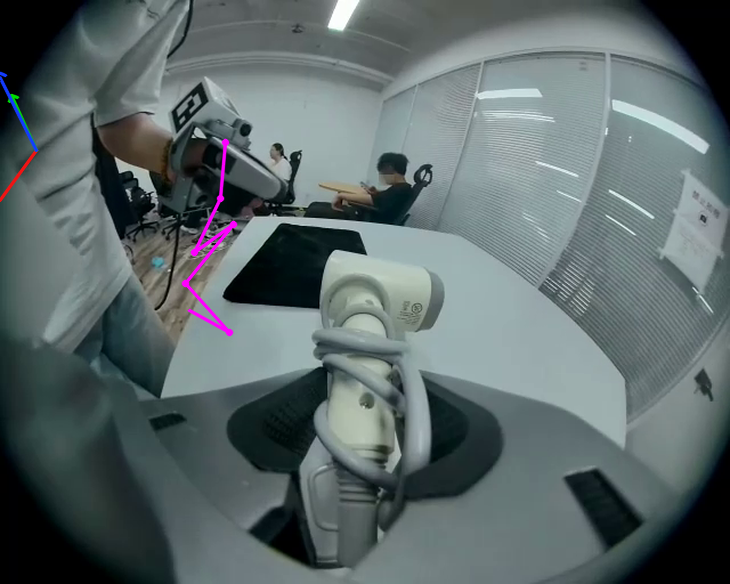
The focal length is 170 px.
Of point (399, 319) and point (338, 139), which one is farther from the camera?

That's point (338, 139).

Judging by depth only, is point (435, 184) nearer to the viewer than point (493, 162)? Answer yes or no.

No.

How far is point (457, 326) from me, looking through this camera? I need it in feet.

Somewhere near 0.9 feet.

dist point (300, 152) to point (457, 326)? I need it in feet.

I get 10.4 feet.

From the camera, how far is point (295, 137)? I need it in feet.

7.7 feet or so.

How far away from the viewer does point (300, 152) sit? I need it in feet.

It's roughly 7.3 feet from the lens.

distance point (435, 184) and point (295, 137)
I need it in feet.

Roughly 8.6 feet in a straight line.

